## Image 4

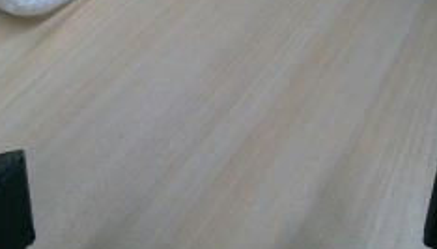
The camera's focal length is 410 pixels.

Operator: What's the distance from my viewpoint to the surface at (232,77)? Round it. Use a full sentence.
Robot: Measured from the camera, the surface at (232,77) is 6 inches away.
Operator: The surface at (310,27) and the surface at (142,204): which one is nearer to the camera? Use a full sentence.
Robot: Comparing the surface at (310,27) and the surface at (142,204), the smaller distance from the camera belongs to the surface at (142,204).
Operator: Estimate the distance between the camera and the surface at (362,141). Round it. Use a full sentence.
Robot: Looking through the camera, the surface at (362,141) is about 6 inches away.
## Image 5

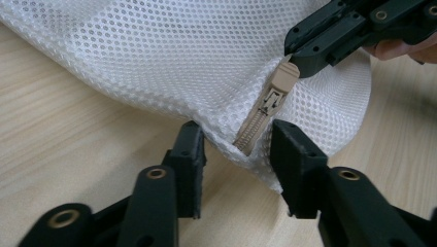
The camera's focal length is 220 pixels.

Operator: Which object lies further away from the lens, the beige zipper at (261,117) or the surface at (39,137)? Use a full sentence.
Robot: Given the beige zipper at (261,117) and the surface at (39,137), the farther one from the lens is the surface at (39,137).
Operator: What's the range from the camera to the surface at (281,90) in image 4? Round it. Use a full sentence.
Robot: Measured from the camera, the surface at (281,90) in image 4 is 6 inches away.
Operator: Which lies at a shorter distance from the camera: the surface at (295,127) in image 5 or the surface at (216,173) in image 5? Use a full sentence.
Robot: Of the surface at (295,127) in image 5 and the surface at (216,173) in image 5, the shallower in depth is the surface at (295,127) in image 5.
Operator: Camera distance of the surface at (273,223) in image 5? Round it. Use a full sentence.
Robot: The estimated depth of the surface at (273,223) in image 5 from the camera is 5 inches.
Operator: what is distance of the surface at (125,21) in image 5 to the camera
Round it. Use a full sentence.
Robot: By my estimate, the surface at (125,21) in image 5 is 6 inches from the camera.
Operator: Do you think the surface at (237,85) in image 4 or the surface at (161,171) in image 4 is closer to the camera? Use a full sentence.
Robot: The surface at (237,85) in image 4 and the surface at (161,171) in image 4 differ in depth, and the closer of them is the surface at (161,171) in image 4.
